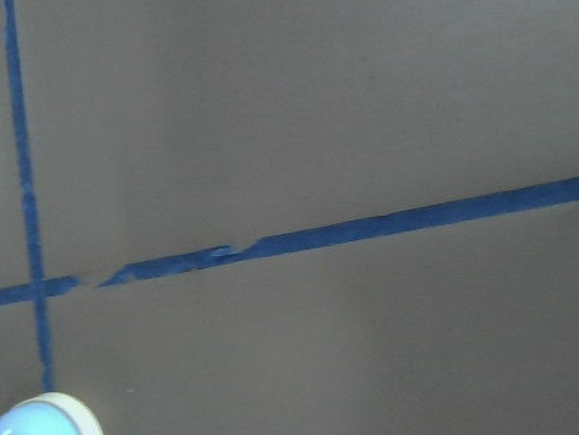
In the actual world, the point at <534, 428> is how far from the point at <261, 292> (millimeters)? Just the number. 137
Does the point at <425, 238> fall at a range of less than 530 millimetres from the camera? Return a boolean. true
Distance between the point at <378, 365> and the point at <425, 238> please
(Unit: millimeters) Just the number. 64
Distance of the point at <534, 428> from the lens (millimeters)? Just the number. 251
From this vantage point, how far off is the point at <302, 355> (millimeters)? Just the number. 282
